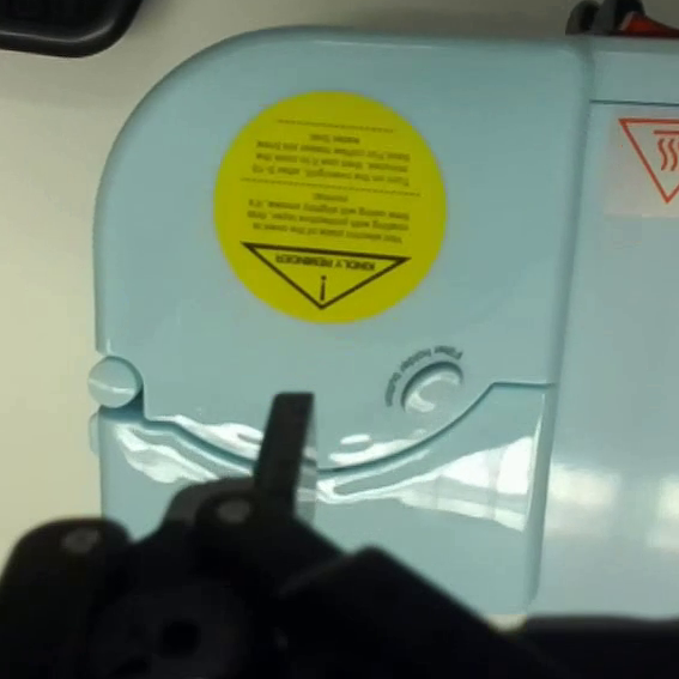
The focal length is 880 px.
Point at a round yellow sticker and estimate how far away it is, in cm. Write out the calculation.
Location: (328, 189)
Edge pixels: (329, 91), (329, 322)
Apparent span = 322 - 91 = 231 px
Physical span ~ 6.4 cm
Depth = focal length * physical span / apparent span = 880 * 6.4 / 231 = 24.4 cm
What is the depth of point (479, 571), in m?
0.276
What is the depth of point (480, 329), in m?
0.252
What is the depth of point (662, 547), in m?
0.276
